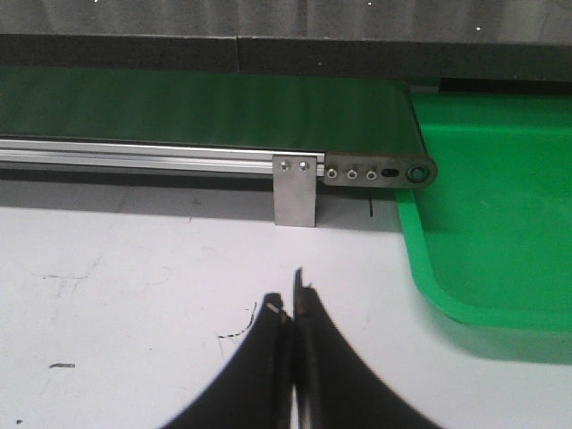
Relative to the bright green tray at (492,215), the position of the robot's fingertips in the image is lower.
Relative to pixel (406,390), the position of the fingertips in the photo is higher.
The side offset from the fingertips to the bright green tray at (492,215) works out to 16.9 cm right.
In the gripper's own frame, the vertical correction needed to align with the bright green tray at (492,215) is 6.8 cm down.
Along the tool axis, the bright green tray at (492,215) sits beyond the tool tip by 24.6 cm.
